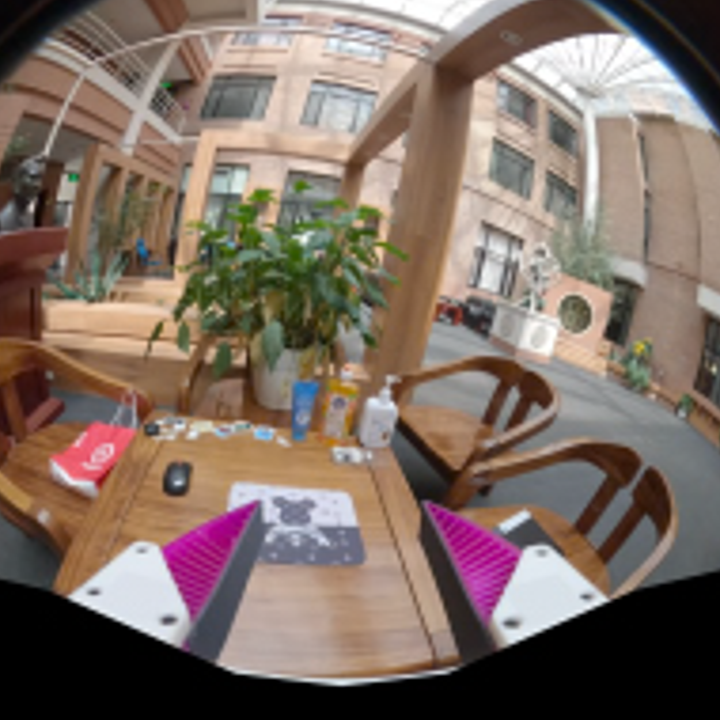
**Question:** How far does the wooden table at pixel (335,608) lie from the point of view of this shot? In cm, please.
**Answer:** 40.1 cm.

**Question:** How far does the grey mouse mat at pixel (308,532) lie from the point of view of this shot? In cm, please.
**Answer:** 54.8 cm.

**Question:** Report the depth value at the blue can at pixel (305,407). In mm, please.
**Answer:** 828 mm.

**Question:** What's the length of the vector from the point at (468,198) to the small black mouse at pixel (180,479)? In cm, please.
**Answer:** 798.4 cm.

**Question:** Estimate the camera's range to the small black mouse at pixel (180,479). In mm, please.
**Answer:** 554 mm.

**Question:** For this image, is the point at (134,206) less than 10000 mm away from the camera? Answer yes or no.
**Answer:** Yes.

